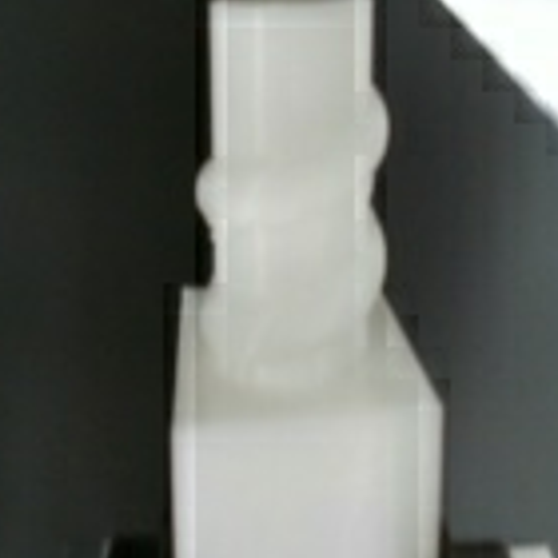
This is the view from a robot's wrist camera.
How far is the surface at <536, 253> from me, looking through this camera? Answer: Approximately 4.7 in.
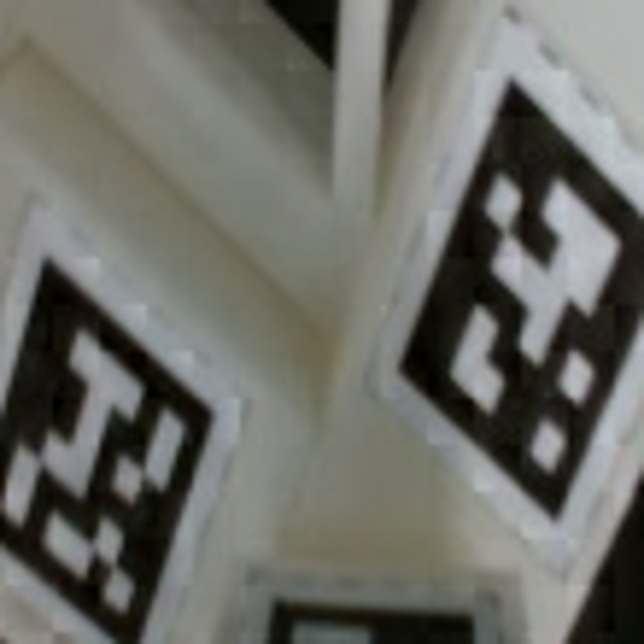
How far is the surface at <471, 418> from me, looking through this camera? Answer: Approximately 4.2 in.
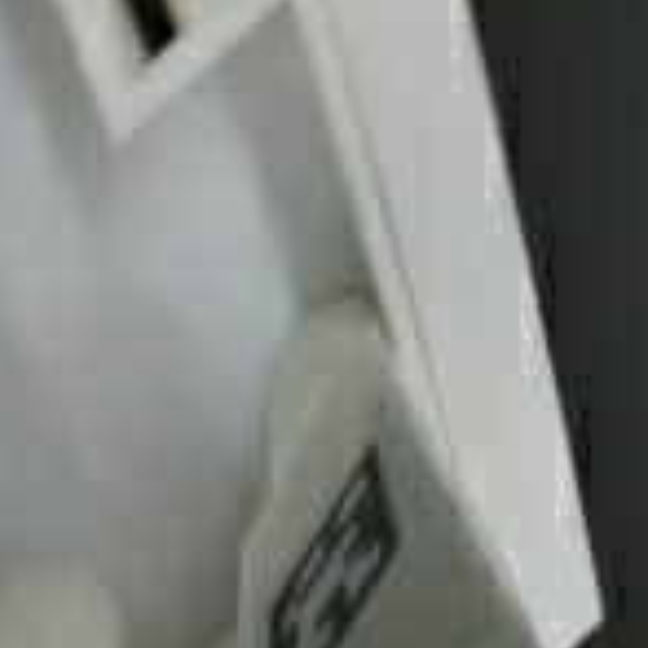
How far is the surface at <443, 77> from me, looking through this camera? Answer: Approximately 4.6 in.
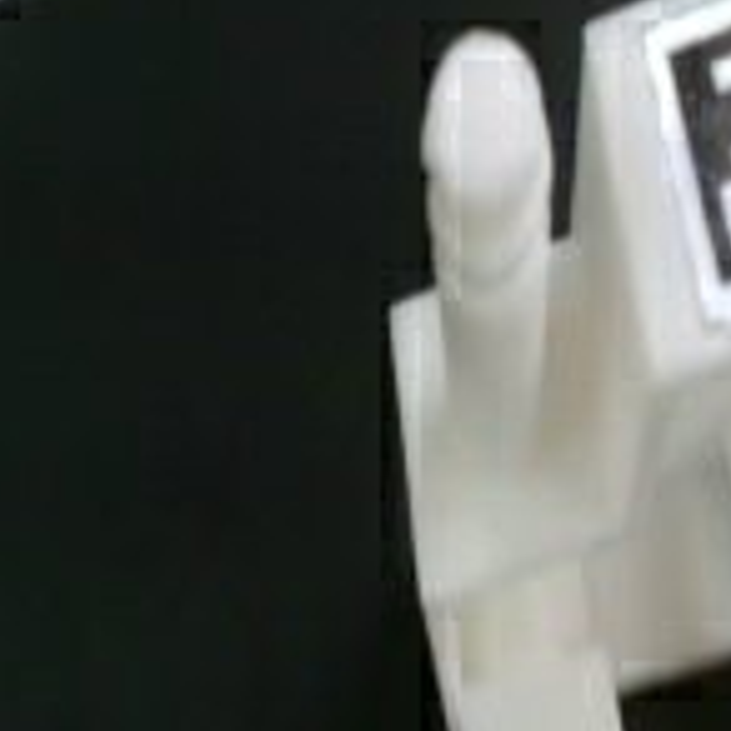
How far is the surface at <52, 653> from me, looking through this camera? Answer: Approximately 7.9 in.
